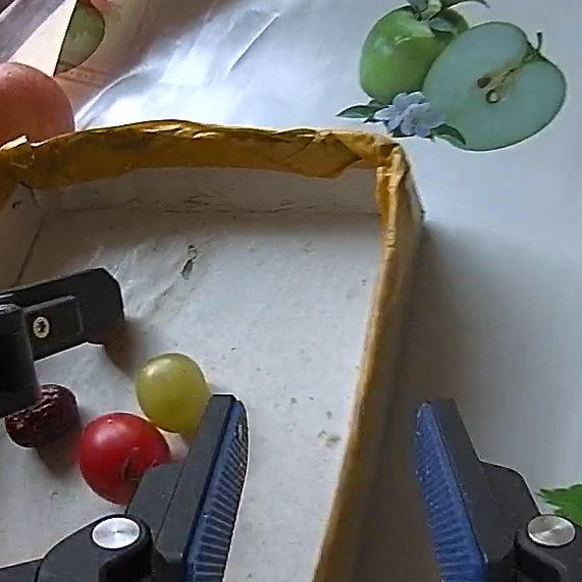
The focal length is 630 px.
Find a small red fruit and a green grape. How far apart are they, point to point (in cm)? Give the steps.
Small red fruit: at (119, 444), depth: about 17.8 cm
Green grape: at (170, 389), depth: about 19.3 cm
Offset across the image: about 2.0 cm
Depth offset = 19.3 - 17.8 = 1.5 cm
Distance = sqrt(offset across the image^2 + depth offset^2) = sqrt(2.0^2 + 1.5^2) = 2.5 cm
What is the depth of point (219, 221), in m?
0.246
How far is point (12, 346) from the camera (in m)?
0.099
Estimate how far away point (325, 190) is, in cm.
22.4
